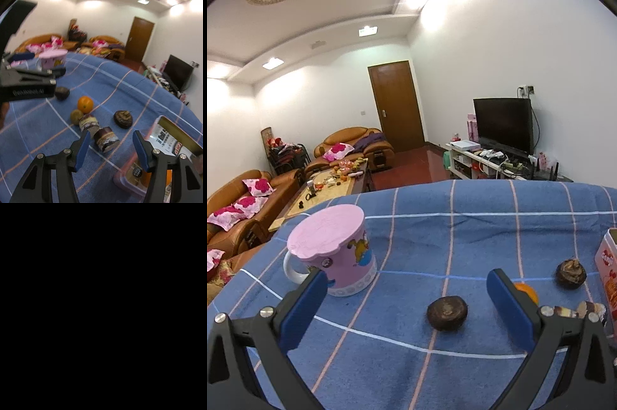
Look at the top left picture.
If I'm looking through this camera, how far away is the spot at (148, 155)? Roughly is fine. about 0.06 m
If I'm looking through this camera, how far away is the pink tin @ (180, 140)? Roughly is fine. about 0.15 m
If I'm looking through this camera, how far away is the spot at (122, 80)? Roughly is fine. about 0.25 m
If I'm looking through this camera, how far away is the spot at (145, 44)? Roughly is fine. about 3.29 m
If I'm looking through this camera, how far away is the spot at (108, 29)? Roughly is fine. about 3.22 m
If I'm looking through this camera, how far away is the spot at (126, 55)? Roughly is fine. about 3.81 m
